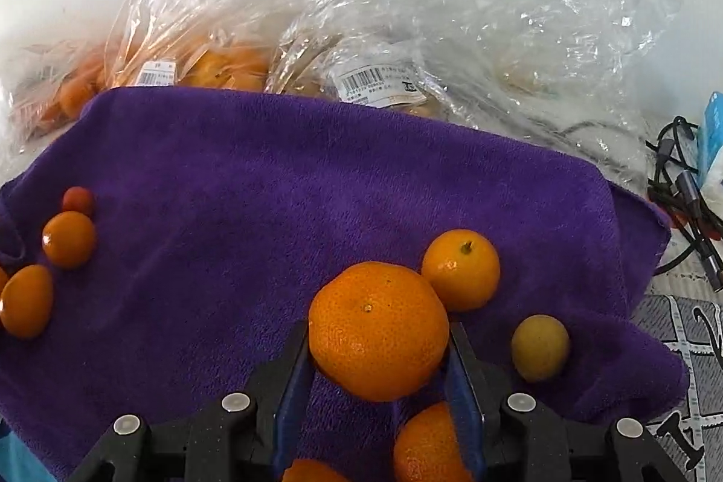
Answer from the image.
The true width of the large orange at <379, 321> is 4.0 centimetres.
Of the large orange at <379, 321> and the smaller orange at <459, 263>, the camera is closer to the large orange.
